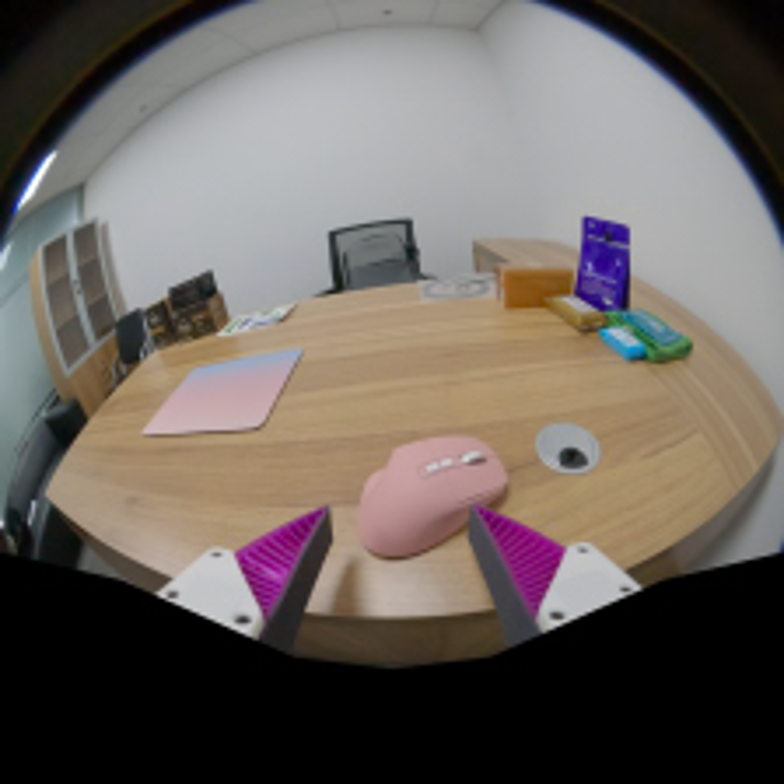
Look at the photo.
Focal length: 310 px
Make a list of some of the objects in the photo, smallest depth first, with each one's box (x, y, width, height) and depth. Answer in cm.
pink computer mouse: [357, 438, 151, 118], 19.7 cm
blue small packet: [598, 326, 50, 34], 36.3 cm
pink mouse pad: [144, 350, 157, 84], 41.4 cm
yellow brown packet: [546, 294, 63, 38], 43.6 cm
purple pouch bag: [574, 217, 56, 95], 43.6 cm
orange box: [497, 266, 77, 42], 51.1 cm
black mesh office chair: [322, 220, 105, 74], 127.7 cm

